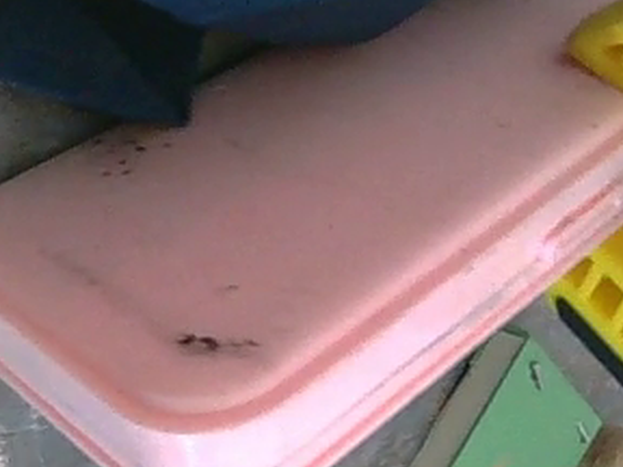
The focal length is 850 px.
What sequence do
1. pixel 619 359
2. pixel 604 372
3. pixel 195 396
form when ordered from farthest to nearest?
pixel 604 372, pixel 619 359, pixel 195 396

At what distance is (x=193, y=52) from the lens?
18.7 cm

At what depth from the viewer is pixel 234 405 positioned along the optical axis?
12.1 cm

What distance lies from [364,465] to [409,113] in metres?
0.160

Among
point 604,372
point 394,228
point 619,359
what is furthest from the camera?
point 604,372

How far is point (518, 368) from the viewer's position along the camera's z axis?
328 millimetres

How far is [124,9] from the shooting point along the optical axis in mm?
186

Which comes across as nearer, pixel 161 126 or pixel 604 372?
pixel 161 126

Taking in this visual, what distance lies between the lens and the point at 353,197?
0.158m

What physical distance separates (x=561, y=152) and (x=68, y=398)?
10.1 centimetres

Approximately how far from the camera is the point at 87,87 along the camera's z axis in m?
0.177

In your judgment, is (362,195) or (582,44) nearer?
(362,195)

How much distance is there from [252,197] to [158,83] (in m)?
0.042

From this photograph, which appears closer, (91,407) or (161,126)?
(91,407)

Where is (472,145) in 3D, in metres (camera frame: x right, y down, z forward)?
(0.029, -0.016, 0.171)

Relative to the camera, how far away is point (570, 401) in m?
0.360

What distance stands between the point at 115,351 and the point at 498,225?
70mm

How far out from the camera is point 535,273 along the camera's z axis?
17.1 centimetres

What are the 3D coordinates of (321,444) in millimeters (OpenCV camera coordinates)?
(2, 34, 137)

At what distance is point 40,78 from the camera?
17.0 centimetres

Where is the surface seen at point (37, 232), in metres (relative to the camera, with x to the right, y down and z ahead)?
(-0.052, -0.001, 0.159)

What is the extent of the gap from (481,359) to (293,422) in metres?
0.214

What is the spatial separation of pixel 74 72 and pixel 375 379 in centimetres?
9.0
